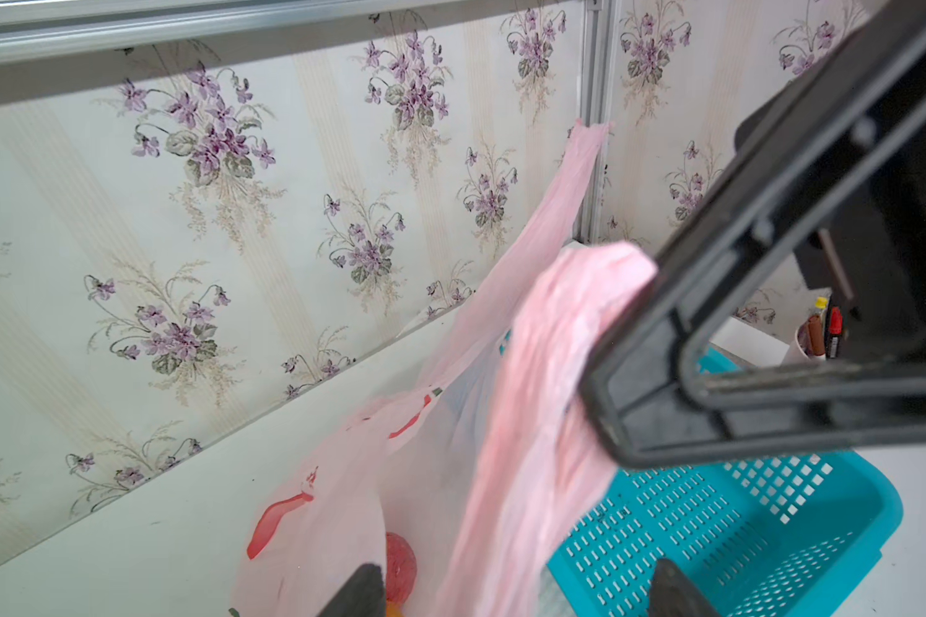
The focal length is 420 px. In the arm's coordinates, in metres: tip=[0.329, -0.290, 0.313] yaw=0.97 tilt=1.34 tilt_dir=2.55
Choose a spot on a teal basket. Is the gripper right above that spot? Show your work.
Teal basket: at (775, 529)
Where the gripper would land: below the picture
Offset right in the picture ≈ 0.233 m
Offset up in the picture ≈ 0.159 m
Picture right, in the arm's axes = (cos(yaw), sin(yaw)) = (cos(0.97), sin(0.97)) = (0.565, 0.825)
Picture up, in the arm's axes = (-sin(yaw), cos(yaw)) = (-0.825, 0.565)
Move = offset right · picture right + offset up · picture up = 0.233 · (0.565, 0.825) + 0.159 · (-0.825, 0.565) = (0.000, 0.282) m
New position = tip + move = (0.329, -0.290) + (0.000, 0.282) = (0.329, -0.008) m
Length of the move = √(0.000² + 0.282²) = 0.282 m
Lined up (within 0.02 m)? 0.282 ≥ 0.02, so no
